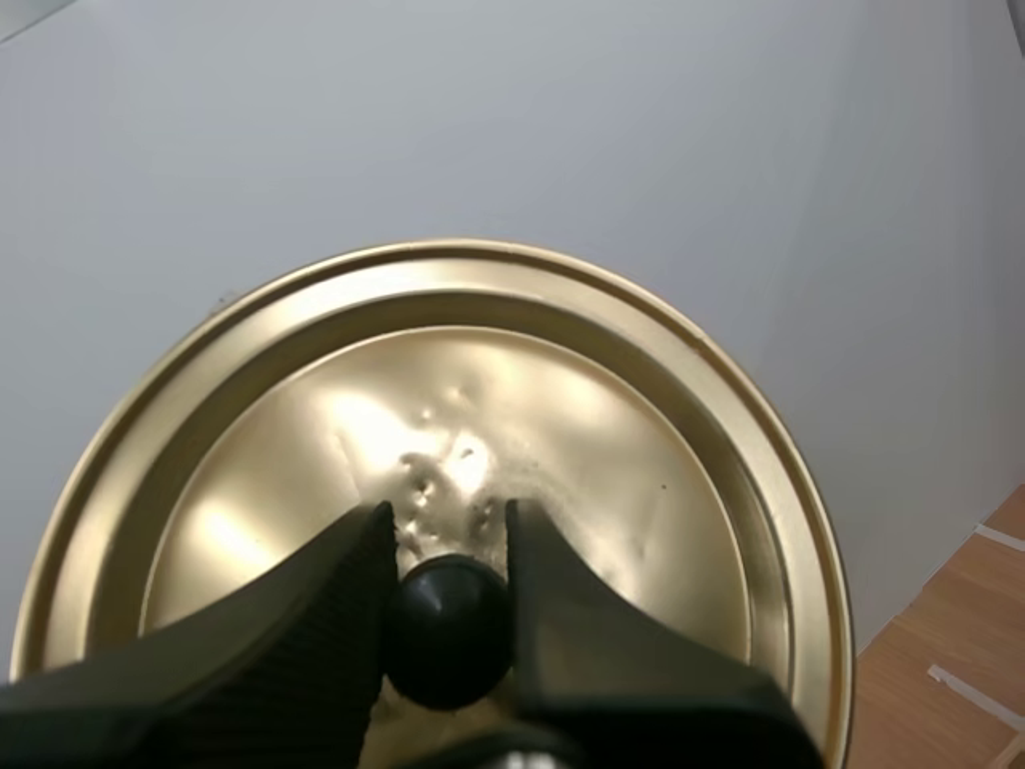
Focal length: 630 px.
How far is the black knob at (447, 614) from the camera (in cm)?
10.8
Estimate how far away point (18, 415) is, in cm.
33.8
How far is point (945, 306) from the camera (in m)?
0.590
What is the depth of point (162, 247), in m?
0.349
